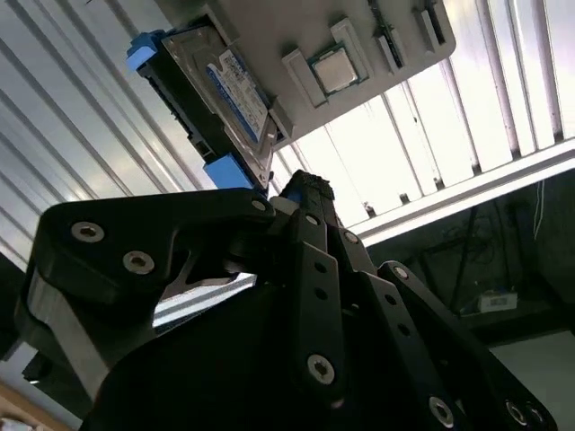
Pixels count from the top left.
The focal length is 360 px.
Which is farther away in this picture, the disk at (226,88) or the surface at (123,157)?
Answer:
the surface at (123,157)
Which is farther away in this picture, the surface at (127,14) or the surface at (60,176)?
Answer:
the surface at (60,176)
Which is farther away in this picture, the surface at (526,120) or the surface at (226,52)?
Answer:
the surface at (526,120)
Which is farther away in this picture, the surface at (49,125) or the surface at (474,61)?
Answer:
the surface at (49,125)
